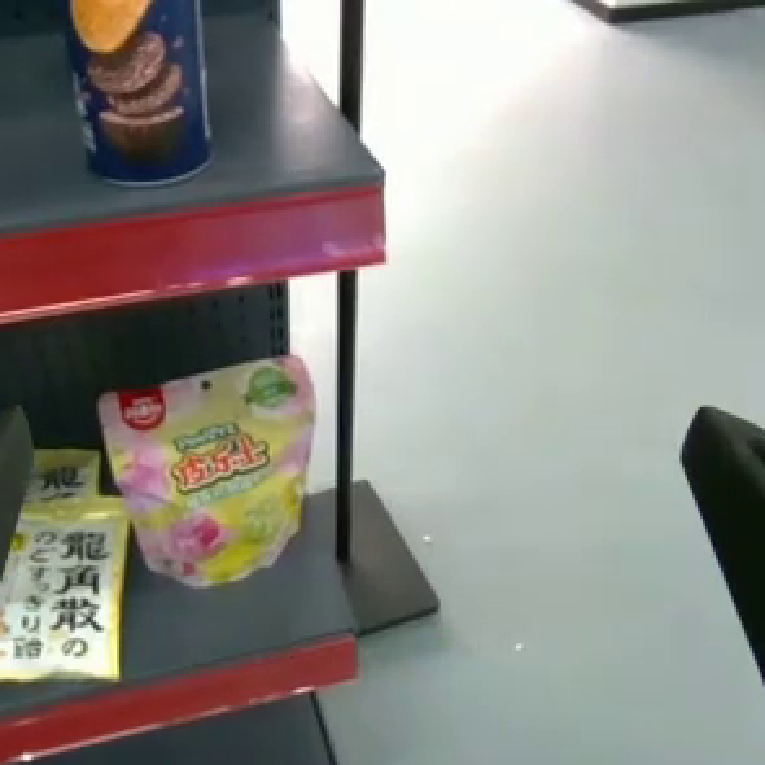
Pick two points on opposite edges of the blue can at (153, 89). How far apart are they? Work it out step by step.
Physical size ≈ 6.3 cm
Endpoints: (76, 94), (206, 86)
Apparent size = √((206 − 76)² + (94 − 86)²) = 130 px
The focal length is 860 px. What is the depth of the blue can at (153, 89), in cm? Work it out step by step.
Depth = focal length × physical size ÷ apparent size = 860 × 6.3 ÷ 130 = 41.7 cm
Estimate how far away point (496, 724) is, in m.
1.338
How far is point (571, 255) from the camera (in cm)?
227.8
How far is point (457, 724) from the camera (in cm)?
133.7
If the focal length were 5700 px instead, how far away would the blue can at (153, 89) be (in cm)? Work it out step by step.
Depth = focal length × physical size ÷ apparent size = 5700 × 6.3 ÷ 130 = 276.2 cm
